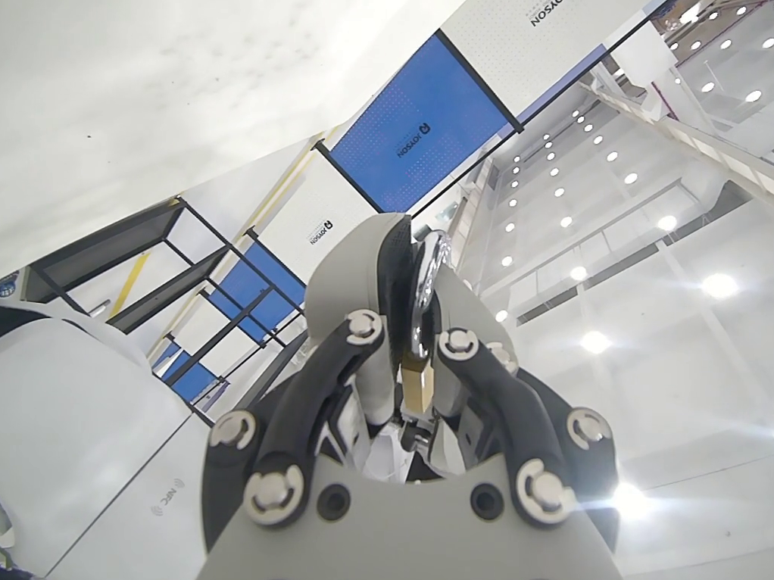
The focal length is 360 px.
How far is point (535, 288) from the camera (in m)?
10.540
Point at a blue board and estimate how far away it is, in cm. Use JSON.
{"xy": [432, 116], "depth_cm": 318.5}
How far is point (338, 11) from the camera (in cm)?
25.2
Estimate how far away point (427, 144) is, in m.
3.309
